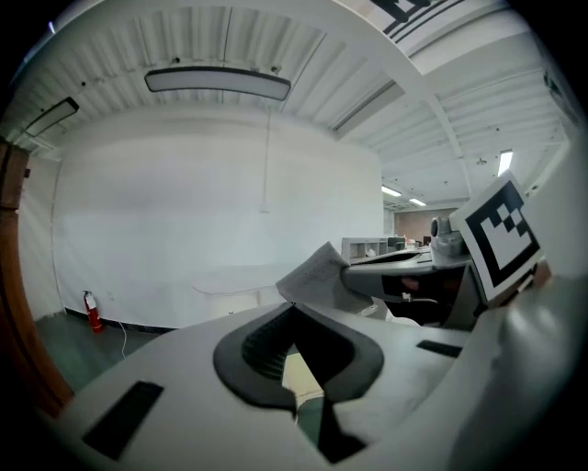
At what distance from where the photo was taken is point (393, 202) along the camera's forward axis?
492.5cm

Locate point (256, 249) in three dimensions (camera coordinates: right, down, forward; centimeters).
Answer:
(-36.1, 14.7, 138.2)

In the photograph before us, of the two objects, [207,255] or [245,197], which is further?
[245,197]

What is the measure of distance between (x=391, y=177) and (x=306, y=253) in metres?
3.439

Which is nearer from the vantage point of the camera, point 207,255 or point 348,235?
point 207,255

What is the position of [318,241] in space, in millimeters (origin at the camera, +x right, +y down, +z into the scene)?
(316, 75, 1661)

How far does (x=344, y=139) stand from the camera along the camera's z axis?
5.705ft

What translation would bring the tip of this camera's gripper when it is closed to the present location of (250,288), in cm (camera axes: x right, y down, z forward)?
(-26.6, 27.4, 69.6)

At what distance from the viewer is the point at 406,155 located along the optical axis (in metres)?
2.030

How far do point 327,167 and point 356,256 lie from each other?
4.293 ft

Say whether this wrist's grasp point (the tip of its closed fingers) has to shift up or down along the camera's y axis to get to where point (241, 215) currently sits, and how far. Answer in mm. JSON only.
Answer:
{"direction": "up", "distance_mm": 247}

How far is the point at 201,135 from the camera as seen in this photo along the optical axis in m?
1.119

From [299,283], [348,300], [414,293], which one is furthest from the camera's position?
[299,283]

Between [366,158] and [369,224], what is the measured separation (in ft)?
3.757

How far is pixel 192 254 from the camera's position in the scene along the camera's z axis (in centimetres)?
114.2

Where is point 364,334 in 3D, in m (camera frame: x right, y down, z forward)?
(0.037, 0.052, 0.058)

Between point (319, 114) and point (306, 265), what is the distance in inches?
85.26

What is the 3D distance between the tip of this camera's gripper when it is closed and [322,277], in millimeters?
68

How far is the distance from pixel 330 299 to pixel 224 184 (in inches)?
55.99

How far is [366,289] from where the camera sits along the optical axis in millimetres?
125

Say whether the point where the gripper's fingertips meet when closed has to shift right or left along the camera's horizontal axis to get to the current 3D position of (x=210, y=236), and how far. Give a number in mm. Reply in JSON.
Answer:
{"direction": "left", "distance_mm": 780}

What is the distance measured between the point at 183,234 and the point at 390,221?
6.533 meters

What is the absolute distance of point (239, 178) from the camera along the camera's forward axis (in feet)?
4.265

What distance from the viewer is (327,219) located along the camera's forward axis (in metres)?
1.710

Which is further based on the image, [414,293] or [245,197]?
[245,197]

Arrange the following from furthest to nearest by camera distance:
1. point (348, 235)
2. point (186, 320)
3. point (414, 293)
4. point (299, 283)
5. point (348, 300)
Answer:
point (348, 235) > point (186, 320) > point (299, 283) > point (348, 300) > point (414, 293)

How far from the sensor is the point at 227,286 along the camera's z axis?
0.802 metres
